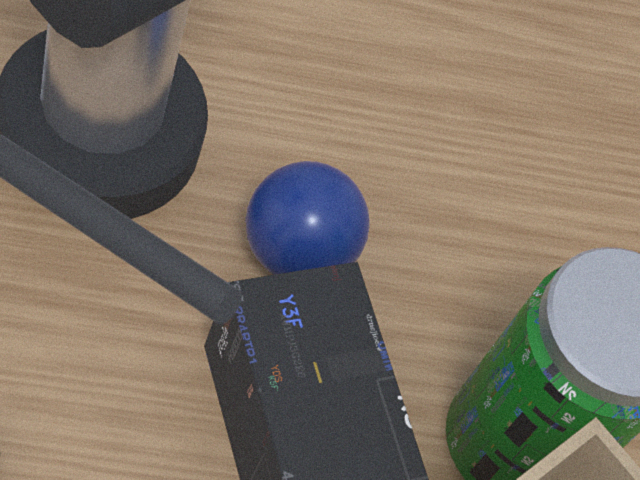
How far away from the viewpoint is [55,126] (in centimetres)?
78.2

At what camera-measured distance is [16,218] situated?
79.5 cm

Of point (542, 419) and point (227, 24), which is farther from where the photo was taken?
point (227, 24)

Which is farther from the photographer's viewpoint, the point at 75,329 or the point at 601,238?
the point at 601,238

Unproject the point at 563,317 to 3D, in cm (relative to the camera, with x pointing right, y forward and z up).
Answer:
(10.9, 65.8, -3.5)

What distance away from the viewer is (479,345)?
2.690 feet

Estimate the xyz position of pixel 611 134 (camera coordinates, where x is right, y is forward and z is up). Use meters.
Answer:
(0.180, 0.913, 0.065)

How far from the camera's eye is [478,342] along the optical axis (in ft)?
2.692

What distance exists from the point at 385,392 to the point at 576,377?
0.326 feet

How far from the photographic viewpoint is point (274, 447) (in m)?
0.681

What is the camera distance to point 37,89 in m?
0.796

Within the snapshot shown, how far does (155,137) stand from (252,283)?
12.3 cm

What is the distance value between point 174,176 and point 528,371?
0.753ft

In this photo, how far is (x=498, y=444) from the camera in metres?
0.727

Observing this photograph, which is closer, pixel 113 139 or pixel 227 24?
pixel 113 139

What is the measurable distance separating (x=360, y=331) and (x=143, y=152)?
0.163 metres

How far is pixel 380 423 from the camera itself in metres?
0.699

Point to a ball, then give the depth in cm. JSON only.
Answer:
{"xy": [306, 218], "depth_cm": 76.1}
